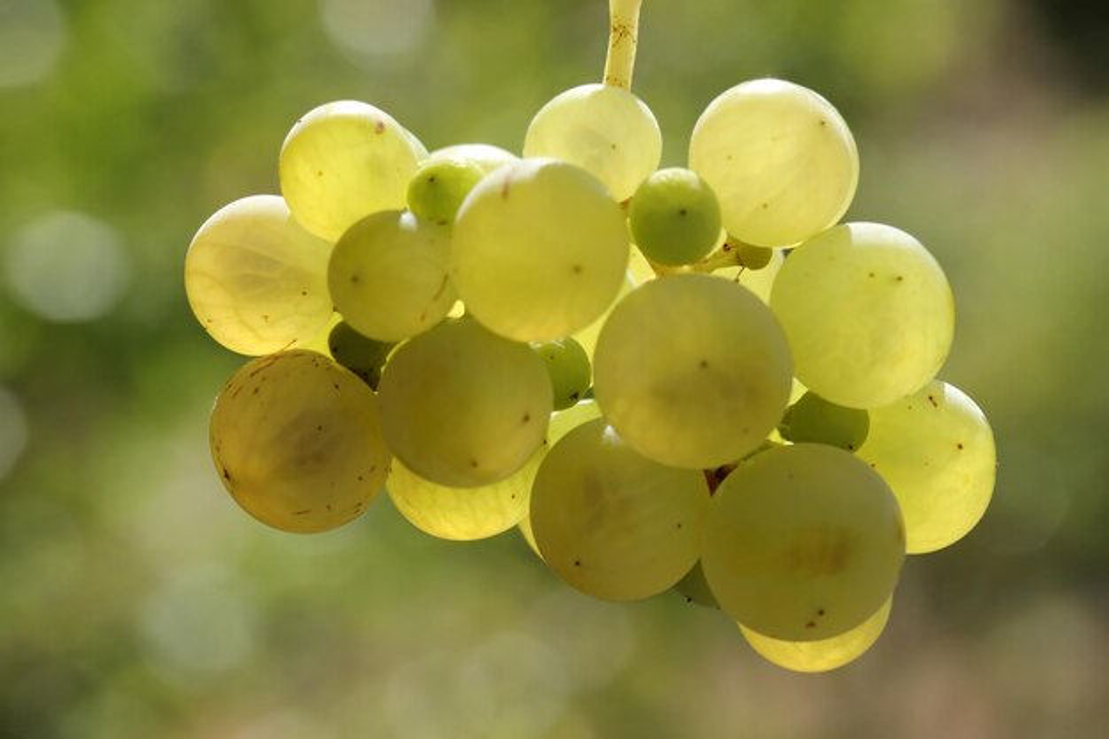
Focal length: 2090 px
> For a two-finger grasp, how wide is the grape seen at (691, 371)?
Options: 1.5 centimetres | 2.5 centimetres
1.5 centimetres
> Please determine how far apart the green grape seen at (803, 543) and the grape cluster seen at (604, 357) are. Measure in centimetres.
2.1 centimetres
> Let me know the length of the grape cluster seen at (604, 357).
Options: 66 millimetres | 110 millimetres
66 millimetres
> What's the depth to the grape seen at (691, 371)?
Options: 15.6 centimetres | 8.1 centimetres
15.6 centimetres
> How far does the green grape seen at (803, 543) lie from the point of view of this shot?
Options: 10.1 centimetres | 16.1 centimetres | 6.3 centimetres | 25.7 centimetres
16.1 centimetres
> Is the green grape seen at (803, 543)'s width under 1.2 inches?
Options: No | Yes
Yes
